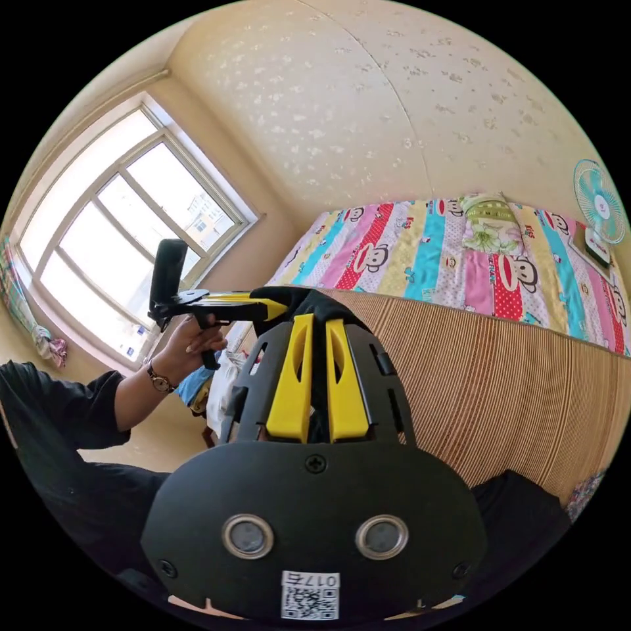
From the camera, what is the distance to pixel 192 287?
4.239 ft

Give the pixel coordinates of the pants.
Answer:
[309, 299]

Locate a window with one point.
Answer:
[118, 223]
